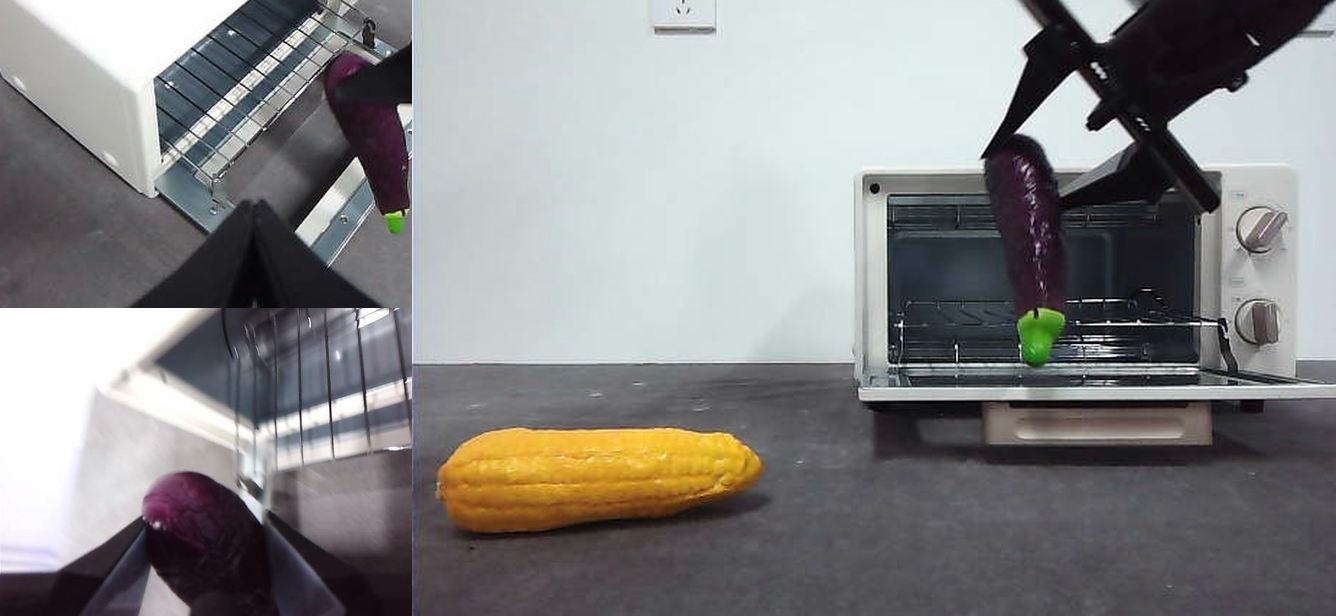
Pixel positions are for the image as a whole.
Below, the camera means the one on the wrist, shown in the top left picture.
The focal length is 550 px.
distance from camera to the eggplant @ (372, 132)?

38.6 centimeters

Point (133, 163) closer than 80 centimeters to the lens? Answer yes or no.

Yes

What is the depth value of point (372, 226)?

52.7 centimeters

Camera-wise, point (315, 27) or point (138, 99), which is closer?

Point (138, 99)

